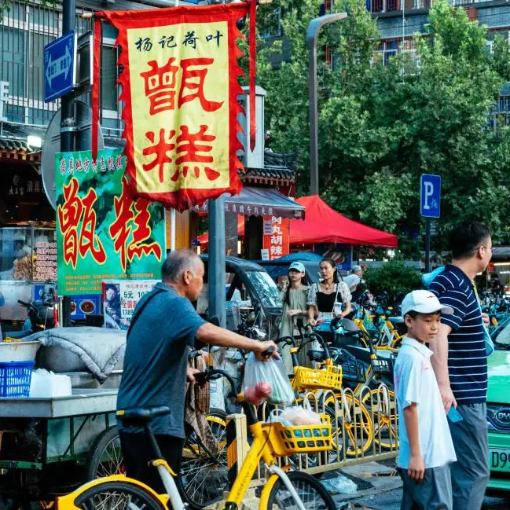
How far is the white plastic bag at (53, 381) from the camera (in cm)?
628.9
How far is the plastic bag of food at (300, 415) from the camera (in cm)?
532.4
